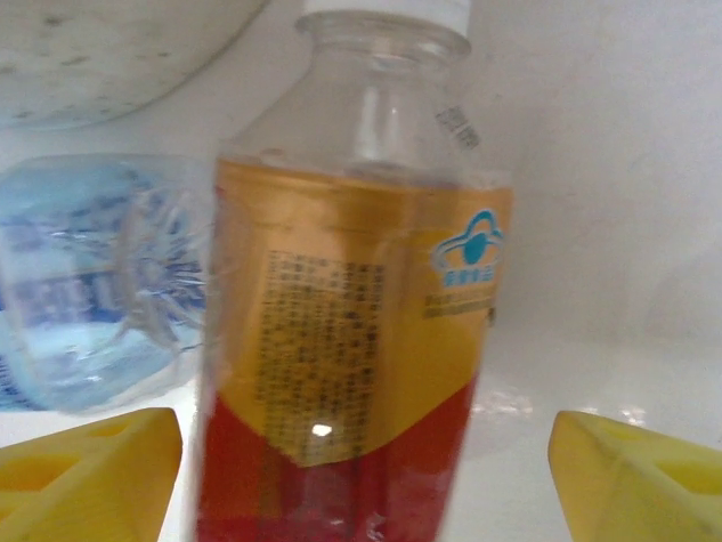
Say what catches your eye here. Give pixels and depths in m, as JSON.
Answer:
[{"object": "red-and-yellow labelled bottle", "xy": [350, 375], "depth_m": 0.067}]

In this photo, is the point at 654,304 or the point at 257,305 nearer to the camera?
the point at 257,305

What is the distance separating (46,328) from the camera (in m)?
0.089

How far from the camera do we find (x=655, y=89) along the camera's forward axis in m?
0.097

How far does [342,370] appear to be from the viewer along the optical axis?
0.220 ft

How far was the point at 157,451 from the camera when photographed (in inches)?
3.35

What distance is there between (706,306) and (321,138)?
0.325ft

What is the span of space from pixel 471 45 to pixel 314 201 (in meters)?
0.066

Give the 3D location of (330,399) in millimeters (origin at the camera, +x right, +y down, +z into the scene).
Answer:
(-5, 19, 68)

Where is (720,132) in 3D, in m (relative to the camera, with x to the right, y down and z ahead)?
(0.077, -0.030, 0.095)

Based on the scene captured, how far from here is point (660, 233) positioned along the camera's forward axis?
10.3cm

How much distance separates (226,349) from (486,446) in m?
0.087

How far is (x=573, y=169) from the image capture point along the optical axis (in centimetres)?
10.4

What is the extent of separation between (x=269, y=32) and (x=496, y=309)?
92mm

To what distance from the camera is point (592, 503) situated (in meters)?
0.079

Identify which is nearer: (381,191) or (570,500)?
(381,191)

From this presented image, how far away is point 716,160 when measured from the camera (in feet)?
0.317
